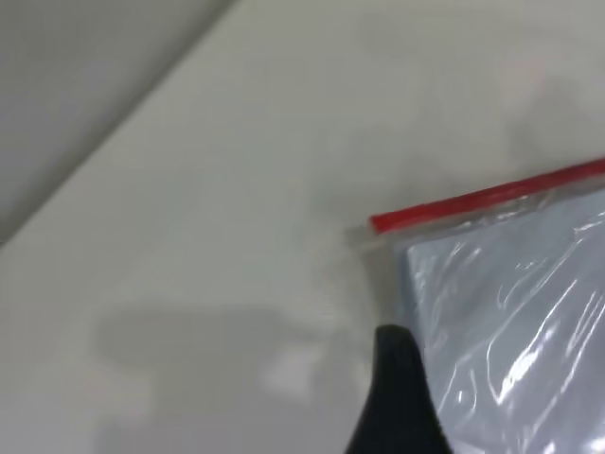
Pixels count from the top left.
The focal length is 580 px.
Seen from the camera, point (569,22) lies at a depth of 38.9 centimetres.
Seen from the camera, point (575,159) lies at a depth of 36.9 centimetres.
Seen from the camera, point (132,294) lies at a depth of 31.8 centimetres.
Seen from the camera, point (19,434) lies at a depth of 29.7 centimetres.
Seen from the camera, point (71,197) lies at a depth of 32.5 centimetres.
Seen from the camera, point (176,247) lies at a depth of 32.6 centimetres.
